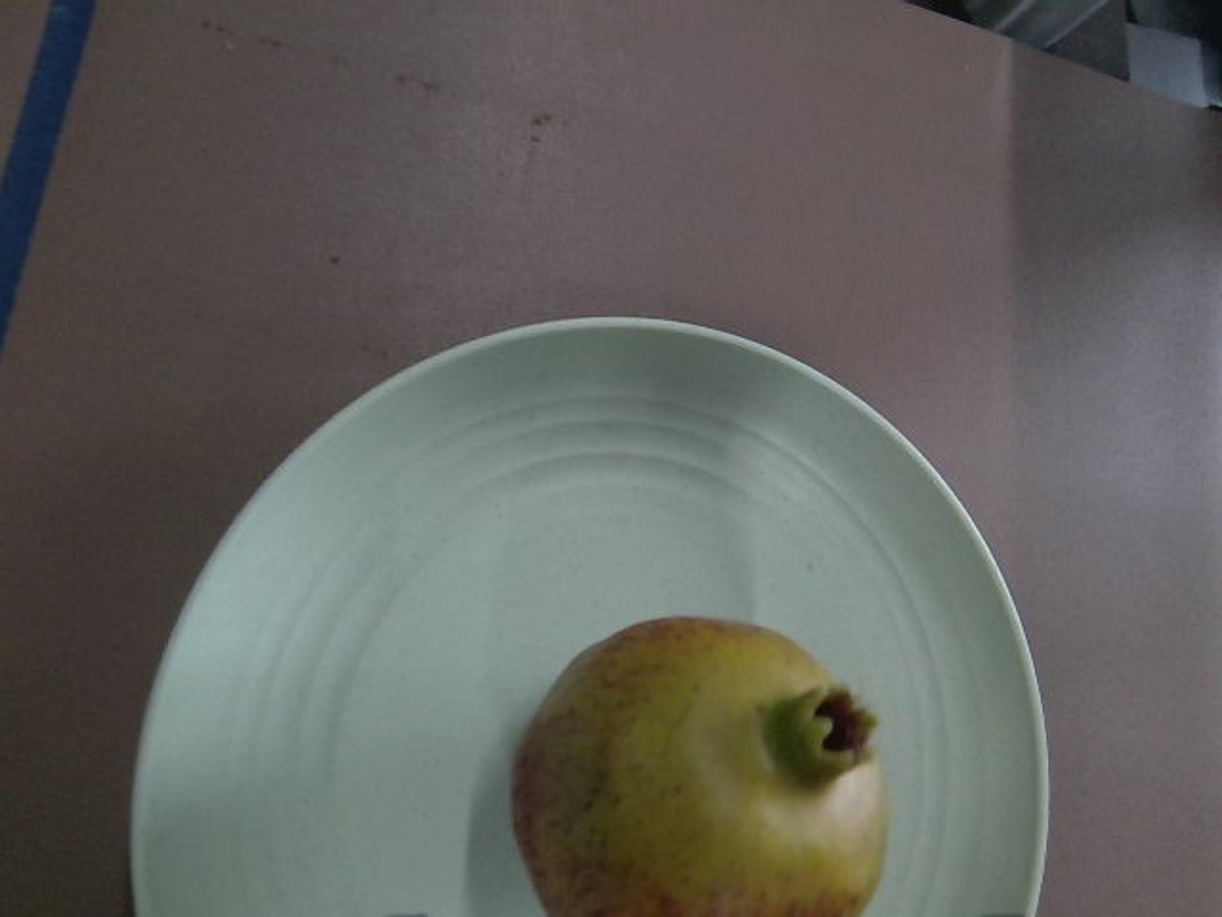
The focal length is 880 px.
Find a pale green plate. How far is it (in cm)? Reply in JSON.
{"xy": [562, 482], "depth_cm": 23.9}
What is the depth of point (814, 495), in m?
0.25
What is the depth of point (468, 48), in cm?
25.9
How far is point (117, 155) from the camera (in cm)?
22.7
